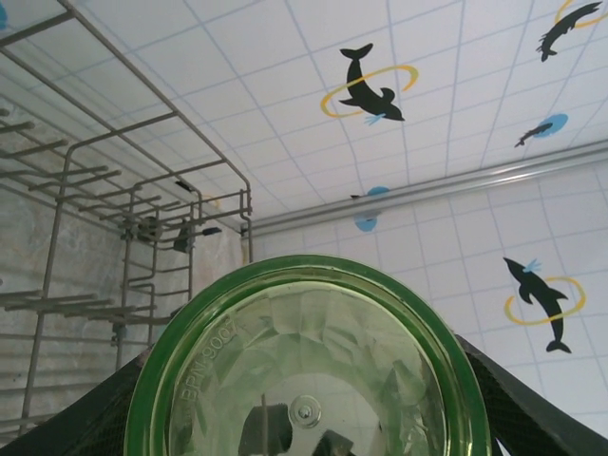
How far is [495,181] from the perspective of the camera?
733 millimetres

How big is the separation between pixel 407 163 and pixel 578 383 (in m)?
0.48

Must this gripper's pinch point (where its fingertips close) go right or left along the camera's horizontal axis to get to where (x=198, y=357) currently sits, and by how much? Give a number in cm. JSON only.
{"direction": "left", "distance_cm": 2.5}

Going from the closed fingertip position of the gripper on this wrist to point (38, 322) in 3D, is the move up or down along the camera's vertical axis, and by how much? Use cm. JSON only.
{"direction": "down", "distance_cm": 4.9}

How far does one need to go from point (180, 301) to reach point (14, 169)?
282 mm

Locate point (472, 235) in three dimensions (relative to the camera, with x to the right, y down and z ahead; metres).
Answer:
(0.340, 0.011, 0.742)

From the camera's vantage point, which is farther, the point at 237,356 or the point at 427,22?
the point at 427,22

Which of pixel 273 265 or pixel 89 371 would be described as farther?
pixel 89 371

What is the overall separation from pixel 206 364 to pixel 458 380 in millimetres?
55

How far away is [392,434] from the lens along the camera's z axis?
0.264 ft

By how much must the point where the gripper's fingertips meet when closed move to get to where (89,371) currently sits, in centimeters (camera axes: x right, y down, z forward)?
(-22.1, 11.3, 28.4)

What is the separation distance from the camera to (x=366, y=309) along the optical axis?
0.09m

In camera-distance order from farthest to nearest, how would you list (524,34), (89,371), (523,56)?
(523,56), (524,34), (89,371)

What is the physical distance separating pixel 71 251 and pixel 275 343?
38.2cm

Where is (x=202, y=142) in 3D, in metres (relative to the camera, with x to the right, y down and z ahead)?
(-0.146, -0.128, 0.542)

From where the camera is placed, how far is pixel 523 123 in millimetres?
602

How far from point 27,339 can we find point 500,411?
38.7cm

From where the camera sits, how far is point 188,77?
418 mm

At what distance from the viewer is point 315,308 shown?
0.296 feet

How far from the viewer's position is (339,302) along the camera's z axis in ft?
0.30

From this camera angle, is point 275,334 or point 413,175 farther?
point 413,175

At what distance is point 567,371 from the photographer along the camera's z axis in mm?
639

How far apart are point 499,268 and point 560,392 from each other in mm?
231

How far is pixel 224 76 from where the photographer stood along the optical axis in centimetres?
42.5

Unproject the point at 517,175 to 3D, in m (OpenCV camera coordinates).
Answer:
(0.419, -0.106, 0.721)

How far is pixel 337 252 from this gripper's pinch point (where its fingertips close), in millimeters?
724

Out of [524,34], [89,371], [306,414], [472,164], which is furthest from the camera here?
[472,164]
